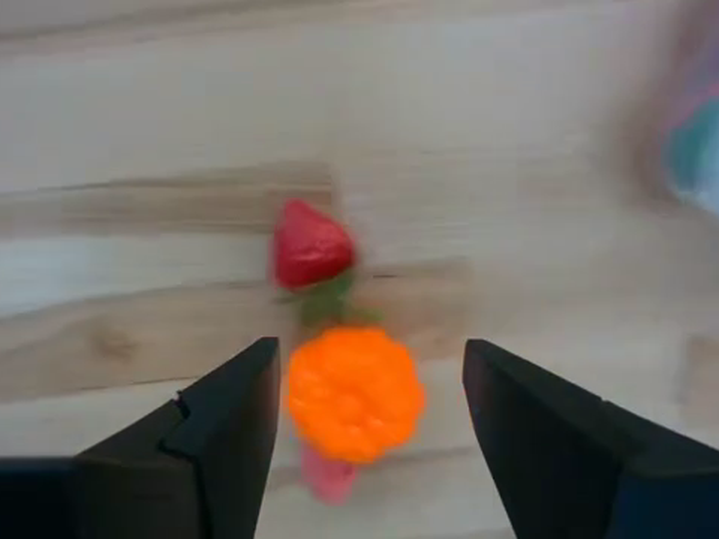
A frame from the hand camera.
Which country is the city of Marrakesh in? Marrakesh is in Morocco.
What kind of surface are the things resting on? A light wood-patterned surface
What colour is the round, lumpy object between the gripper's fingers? Bright orange
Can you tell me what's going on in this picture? A gripper with two dark fingers is held over a round, bumpy object, with a strawberry-like item beside it and part of a teal object at the right edge.
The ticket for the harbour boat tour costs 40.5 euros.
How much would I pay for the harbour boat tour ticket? The harbour boat tour ticket costs 40.5 euros.
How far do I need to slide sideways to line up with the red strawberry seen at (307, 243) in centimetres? 2 centimeters left
